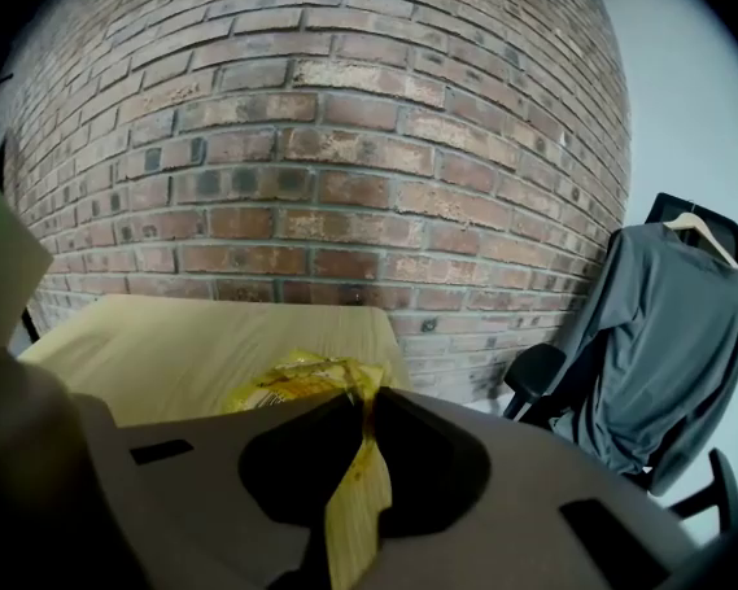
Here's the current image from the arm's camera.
Question: What is the depth value of the surface at (454, 184), in inches? Roughly is fine.
Answer: 11

Question: How far is the surface at (509, 359) away from the surface at (454, 184), in inches? Roughly is fine.
Answer: 21

Question: How far away does the surface at (431, 140) sit from the point where this was shot, in inches? Roughly is fine.
Answer: 10

